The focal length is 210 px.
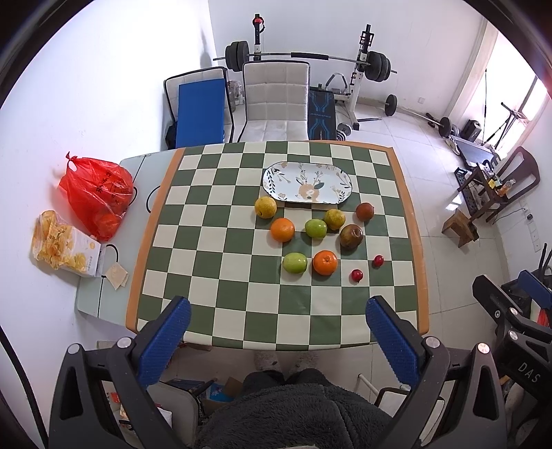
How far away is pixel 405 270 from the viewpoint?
53.6 centimetres

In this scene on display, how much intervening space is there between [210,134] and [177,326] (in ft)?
4.039

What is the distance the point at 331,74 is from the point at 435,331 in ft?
8.462

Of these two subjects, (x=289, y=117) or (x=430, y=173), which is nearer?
(x=289, y=117)

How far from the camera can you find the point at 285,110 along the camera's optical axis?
3.933 ft

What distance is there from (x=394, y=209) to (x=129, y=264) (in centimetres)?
88.3

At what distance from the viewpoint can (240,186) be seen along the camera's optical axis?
66.0cm

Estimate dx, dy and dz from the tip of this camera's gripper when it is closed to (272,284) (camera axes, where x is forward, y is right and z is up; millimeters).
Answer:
(400, -14, -92)

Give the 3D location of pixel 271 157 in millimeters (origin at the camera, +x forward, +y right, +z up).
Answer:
(711, -23, 271)

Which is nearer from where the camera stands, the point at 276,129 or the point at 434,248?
the point at 276,129

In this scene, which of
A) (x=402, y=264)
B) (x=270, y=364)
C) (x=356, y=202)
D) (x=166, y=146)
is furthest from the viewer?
(x=166, y=146)

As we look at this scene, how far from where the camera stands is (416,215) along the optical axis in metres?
1.450

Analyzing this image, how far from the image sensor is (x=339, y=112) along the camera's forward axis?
2024 mm

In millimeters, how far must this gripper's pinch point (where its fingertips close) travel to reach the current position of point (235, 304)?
418

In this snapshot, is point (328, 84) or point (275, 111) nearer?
point (275, 111)

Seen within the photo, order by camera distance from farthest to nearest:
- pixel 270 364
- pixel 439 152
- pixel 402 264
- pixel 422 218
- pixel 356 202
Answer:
pixel 439 152
pixel 422 218
pixel 270 364
pixel 356 202
pixel 402 264

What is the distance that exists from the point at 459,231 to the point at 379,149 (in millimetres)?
1230

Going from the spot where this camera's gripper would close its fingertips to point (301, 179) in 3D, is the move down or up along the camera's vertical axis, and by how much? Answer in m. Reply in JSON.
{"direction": "up", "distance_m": 0.212}

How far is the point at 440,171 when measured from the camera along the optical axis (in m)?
1.684

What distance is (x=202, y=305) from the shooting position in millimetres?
506

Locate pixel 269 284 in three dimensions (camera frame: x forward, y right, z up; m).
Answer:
(0.531, -0.021, -0.125)

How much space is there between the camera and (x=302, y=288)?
20.65 inches

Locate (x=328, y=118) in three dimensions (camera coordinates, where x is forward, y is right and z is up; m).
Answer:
(1.668, 0.456, 1.049)

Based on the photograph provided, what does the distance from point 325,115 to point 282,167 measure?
55.11 inches

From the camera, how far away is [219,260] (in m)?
0.558

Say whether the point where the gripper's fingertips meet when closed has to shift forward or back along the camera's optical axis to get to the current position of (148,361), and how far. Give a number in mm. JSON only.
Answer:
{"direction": "back", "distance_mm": 64}

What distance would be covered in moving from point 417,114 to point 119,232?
3.294 meters
